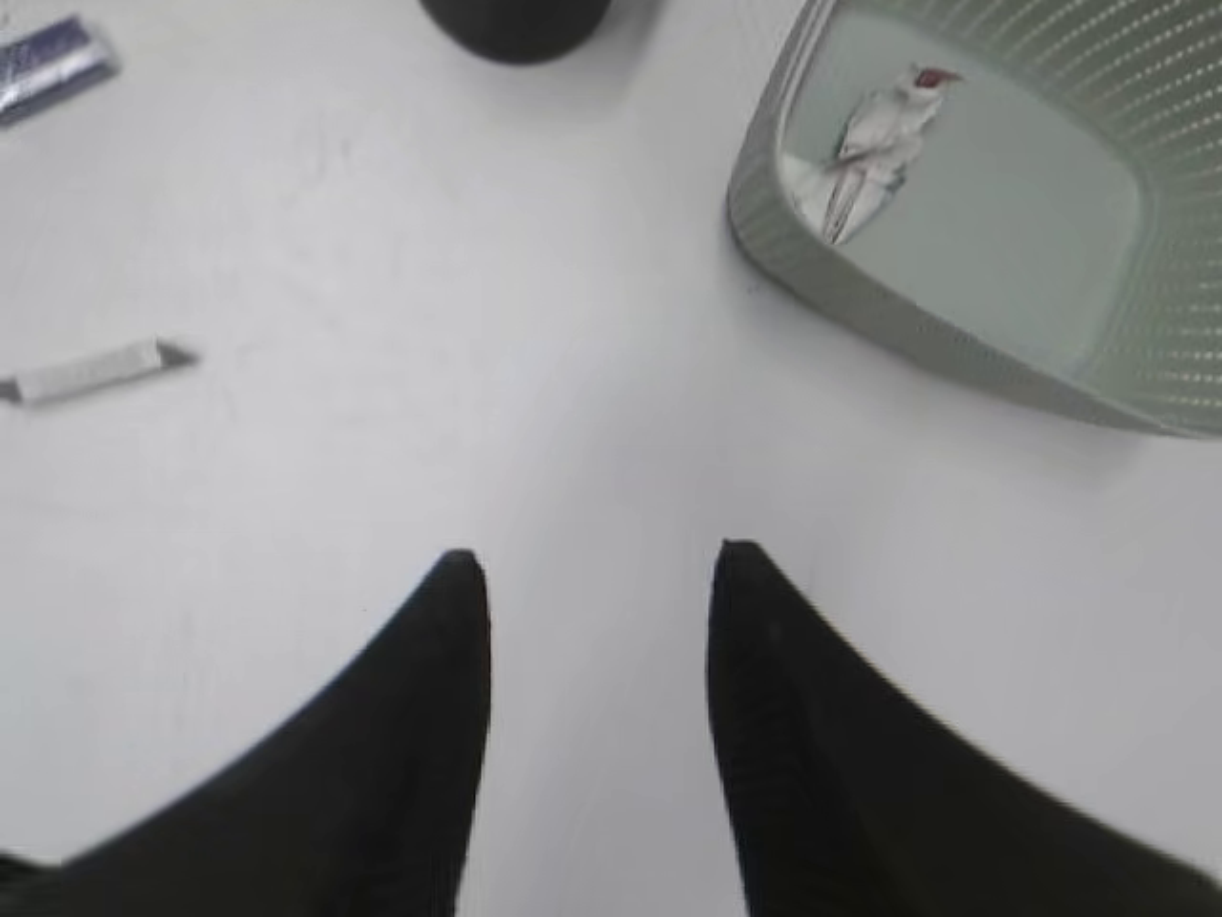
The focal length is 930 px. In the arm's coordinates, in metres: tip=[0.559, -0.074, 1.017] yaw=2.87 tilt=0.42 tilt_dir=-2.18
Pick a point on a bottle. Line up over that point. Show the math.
Bottle: at (503, 29)
Spot straight below the gripper: (505, 468)
Offset right in the image ≈ 0.000 m
Offset up in the image ≈ 0.159 m
Image right, in the arm's axes = (cos(yaw), sin(yaw)) = (cos(2.87), sin(2.87)) = (-0.963, 0.268)
Image up, in the arm's axes = (-sin(yaw), cos(yaw)) = (-0.268, -0.963)
Move = offset right × image right + offset up × image up = 0.000 × (-0.963, 0.268) + 0.159 × (-0.268, -0.963) = (-0.043, -0.153) m
Target = tip + move = (0.559, -0.074) + (-0.043, -0.153) = (0.516, -0.227) m
Length of the move = √((-0.043)² + (-0.153)²) = 0.159 m
Lined up already (within 0.02 m)? 0.159 ≥ 0.02, so no
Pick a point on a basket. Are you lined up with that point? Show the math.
Basket: at (1041, 268)
Spot straight below the gripper: (505, 468)
Offset right in the image ≈ 0.229 m
Offset up in the image ≈ 0.080 m
Image right, in the arm's axes = (cos(yaw), sin(yaw)) = (cos(2.87), sin(2.87)) = (-0.963, 0.268)
Image up, in the arm's axes = (-sin(yaw), cos(yaw)) = (-0.268, -0.963)
Move = offset right × image right + offset up × image up = 0.229 × (-0.963, 0.268) + 0.080 × (-0.268, -0.963) = (-0.242, -0.016) m
Target = tip + move = (0.559, -0.074) + (-0.242, -0.016) = (0.317, -0.090) m
Length of the move = √((-0.242)² + (-0.016)²) = 0.243 m
Lined up (within 0.02 m)? 0.243 ≥ 0.02, so no
